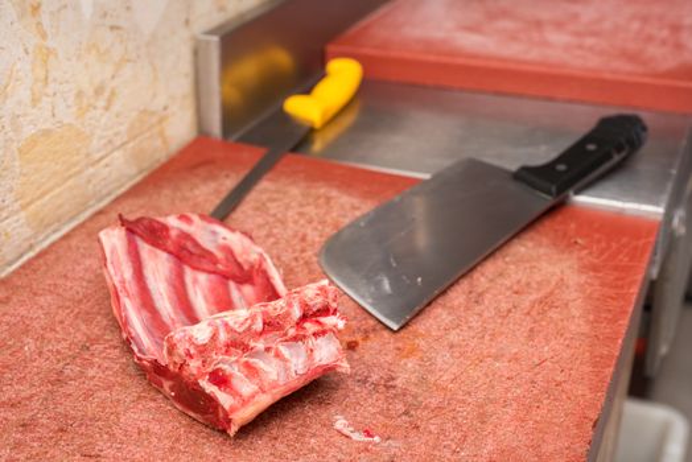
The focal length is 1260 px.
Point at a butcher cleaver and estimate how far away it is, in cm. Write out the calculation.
Position in the image: (460, 221)
Edges: (338, 284), (645, 126)
Span in the image = √((645 - 338)² + (284 - 126)²) = 345 px
Real span ≈ 31.4 cm
Distance from the camera = focal length · real span / span in the image = 1260 · 31.4 / 345 = 114.7 cm
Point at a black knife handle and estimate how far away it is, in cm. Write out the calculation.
Position in the image: (587, 156)
Edges: (531, 186), (645, 124)
Span in the image = √((645 - 531)² + (186 - 124)²) = 130 px
Real span ≈ 12.7 cm
Distance from the camera = focal length · real span / span in the image = 1260 · 12.7 / 130 = 123.1 cm
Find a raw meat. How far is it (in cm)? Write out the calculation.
Position in the image: (231, 312)
Edges: (99, 235), (308, 380)
Span in the image = √((308 - 99)² + (380 - 235)²) = 254 px
Real span ≈ 19.8 cm
Distance from the camera = focal length · real span / span in the image = 1260 · 19.8 / 254 = 98.2 cm
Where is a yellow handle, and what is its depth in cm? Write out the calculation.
Position in the image: (326, 93)
Edges: (299, 119), (359, 64)
Span in the image = √((359 - 299)² + (119 - 64)²) = 81 px
Real span ≈ 9.2 cm
Distance from the camera = focal length · real span / span in the image = 1260 · 9.2 / 81 = 143.1 cm
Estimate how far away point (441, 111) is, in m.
1.421
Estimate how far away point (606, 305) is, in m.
1.065
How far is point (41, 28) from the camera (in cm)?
109.0
